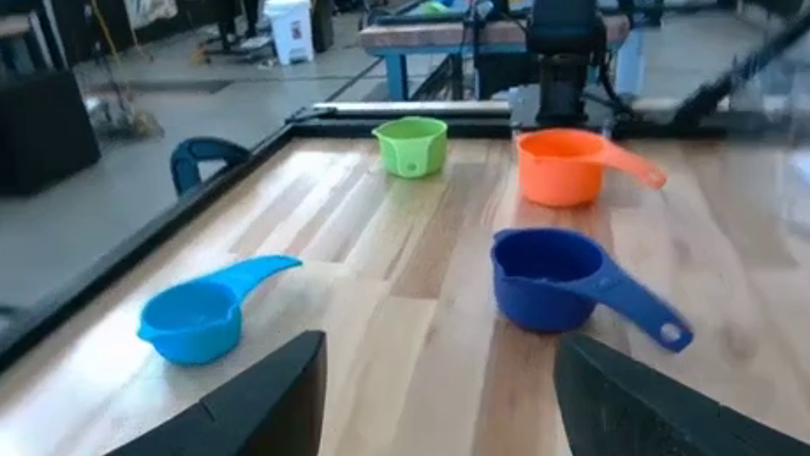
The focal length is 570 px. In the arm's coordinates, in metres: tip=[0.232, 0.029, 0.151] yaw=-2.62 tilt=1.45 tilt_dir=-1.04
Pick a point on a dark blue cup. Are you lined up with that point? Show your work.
Dark blue cup: pixel (555, 298)
Spot straight below the gripper: below the picture
Error right in the picture ≈ 0.081 m
Error up in the picture ≈ 0.225 m
Picture right, in the arm's axes = (cos(yaw), sin(yaw)) = (cos(-2.62), sin(-2.62)) = (-0.867, -0.498)
Picture up, in the arm's axes = (-sin(yaw), cos(yaw)) = (0.498, -0.867)
Move = error right * picture right + error up * picture up = 0.081 * (-0.867, -0.498) + 0.225 * (0.498, -0.867) = (0.042, -0.235) m
Target = tip + move = (0.232, 0.029) + (0.042, -0.235) = (0.274, -0.206) m
Length of the move = sqrt(0.042^2 + (-0.235)^2) = 0.239 m
Lined up (within 0.02 m)? 0.239 >= 0.02, so no
